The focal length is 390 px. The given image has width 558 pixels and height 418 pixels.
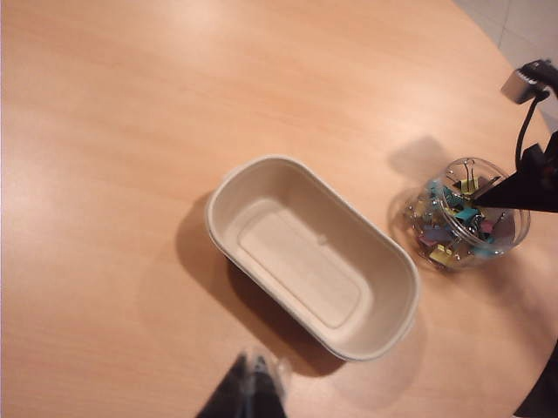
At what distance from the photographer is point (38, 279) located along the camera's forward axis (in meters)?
0.310

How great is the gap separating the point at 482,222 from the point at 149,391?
331 mm

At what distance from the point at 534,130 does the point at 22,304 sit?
63.3 centimetres

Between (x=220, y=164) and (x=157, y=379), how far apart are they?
0.666 ft

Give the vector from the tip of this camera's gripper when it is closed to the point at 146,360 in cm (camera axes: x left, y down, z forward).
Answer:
(9.7, 7.7, 20.9)

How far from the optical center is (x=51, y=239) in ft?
1.068

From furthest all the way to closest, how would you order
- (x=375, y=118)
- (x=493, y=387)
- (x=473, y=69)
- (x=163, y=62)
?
(x=473, y=69) → (x=375, y=118) → (x=163, y=62) → (x=493, y=387)

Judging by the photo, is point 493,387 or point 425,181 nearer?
point 493,387

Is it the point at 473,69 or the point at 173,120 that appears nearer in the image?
the point at 173,120

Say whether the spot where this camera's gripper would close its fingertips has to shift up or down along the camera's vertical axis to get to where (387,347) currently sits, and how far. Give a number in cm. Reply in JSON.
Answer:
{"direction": "down", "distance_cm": 6.6}

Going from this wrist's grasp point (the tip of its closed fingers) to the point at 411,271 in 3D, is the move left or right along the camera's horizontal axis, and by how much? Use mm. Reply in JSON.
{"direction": "right", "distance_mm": 117}

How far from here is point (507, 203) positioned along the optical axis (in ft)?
1.203

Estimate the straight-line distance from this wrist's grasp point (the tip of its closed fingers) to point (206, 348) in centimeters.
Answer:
24.1

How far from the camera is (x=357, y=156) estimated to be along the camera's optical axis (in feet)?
1.480

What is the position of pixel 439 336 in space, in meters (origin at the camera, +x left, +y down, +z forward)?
(-0.145, 0.120, 0.377)

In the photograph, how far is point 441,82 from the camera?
55.1cm

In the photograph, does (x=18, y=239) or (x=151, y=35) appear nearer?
(x=18, y=239)

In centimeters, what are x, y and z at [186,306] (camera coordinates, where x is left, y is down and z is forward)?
(8.3, 8.0, 32.9)

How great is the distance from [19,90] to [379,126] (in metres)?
0.382

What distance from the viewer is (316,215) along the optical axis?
38.1 cm

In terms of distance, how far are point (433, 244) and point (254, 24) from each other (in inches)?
13.63

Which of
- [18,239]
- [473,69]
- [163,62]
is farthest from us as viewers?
[473,69]

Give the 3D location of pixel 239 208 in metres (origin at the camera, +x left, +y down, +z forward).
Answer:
(0.044, -0.001, 0.369)

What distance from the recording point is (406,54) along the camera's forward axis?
0.559m

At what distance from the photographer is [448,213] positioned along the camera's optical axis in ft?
1.235

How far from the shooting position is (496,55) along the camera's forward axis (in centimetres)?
61.6

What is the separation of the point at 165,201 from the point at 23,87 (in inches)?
7.03
